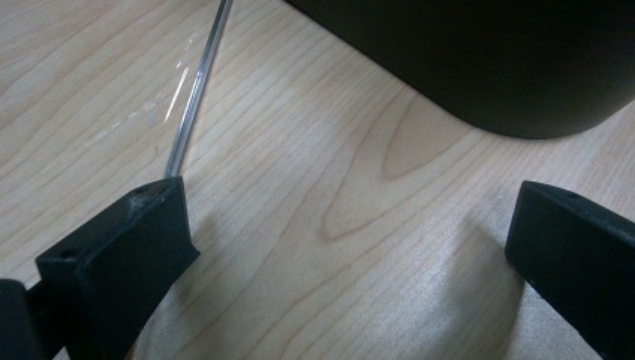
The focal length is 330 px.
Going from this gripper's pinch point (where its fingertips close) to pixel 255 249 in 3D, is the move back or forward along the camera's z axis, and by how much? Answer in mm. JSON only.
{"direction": "back", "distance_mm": 19}

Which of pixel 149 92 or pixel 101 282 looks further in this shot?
pixel 149 92

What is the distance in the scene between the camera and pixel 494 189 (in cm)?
10.3

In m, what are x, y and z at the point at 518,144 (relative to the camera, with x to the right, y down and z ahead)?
(0.069, -0.012, 0.110)

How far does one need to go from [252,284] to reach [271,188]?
0.097 ft

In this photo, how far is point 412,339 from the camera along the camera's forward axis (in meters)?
0.085

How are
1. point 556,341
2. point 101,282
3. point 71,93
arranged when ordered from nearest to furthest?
point 101,282 → point 556,341 → point 71,93

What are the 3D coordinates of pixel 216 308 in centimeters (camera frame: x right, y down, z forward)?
(-2.7, 3.5, 8.8)

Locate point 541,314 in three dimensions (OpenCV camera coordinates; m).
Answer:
(0.061, 0.036, 0.088)

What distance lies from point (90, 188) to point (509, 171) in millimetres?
135

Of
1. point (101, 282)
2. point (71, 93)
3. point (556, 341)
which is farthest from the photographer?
point (71, 93)

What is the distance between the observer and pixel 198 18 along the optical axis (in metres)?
0.134

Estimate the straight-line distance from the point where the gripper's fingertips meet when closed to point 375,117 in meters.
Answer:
0.031

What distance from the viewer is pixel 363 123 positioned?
0.372ft

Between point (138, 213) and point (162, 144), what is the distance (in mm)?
49

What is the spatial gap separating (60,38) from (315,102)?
0.107 metres

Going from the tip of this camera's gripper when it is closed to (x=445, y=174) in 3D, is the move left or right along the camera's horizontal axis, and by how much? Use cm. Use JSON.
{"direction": "right", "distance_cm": 3.2}

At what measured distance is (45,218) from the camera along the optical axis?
98 mm

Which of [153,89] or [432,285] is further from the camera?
[153,89]

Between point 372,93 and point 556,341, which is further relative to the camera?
point 372,93

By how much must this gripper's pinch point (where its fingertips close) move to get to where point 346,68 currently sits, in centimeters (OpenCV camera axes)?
(0.2, -5.0, 1.0)

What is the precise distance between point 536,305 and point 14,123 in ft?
0.576

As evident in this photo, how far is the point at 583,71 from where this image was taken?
83 millimetres

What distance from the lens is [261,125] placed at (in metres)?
0.113

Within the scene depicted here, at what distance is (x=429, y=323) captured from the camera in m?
0.087

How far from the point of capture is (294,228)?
0.320ft

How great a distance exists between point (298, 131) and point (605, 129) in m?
0.108
